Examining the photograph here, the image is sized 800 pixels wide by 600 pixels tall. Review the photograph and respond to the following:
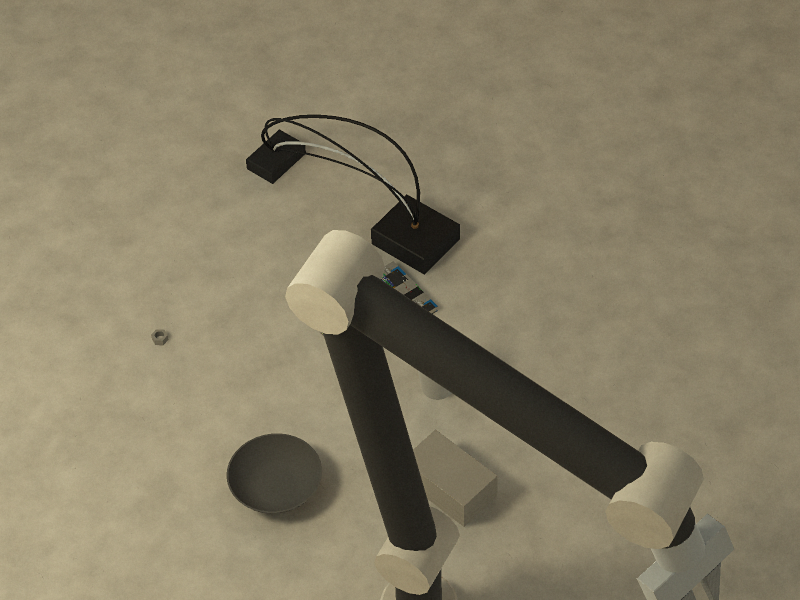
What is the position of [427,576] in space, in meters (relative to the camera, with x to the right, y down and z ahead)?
(0.042, 0.418, 3.093)

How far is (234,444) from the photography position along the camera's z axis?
11.547 feet

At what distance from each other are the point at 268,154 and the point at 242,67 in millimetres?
278

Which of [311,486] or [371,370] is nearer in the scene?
[371,370]

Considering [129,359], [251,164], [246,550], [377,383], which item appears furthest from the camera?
[251,164]

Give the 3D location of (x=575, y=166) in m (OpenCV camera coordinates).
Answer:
(0.335, -0.255, 3.907)

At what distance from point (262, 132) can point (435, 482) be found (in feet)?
2.732

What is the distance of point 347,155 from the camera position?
3789mm

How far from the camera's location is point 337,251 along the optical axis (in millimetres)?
2701

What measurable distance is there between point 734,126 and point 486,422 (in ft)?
2.803

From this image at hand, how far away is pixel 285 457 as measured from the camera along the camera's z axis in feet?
11.431

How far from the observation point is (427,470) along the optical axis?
133.86 inches

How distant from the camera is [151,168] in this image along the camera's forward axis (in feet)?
12.896

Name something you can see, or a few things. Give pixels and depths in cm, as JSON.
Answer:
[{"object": "bowl", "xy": [274, 473], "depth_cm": 347.5}]

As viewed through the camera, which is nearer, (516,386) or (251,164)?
(516,386)

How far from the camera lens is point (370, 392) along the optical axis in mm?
2836

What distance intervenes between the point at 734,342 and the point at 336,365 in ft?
3.499

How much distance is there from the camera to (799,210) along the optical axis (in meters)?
3.823
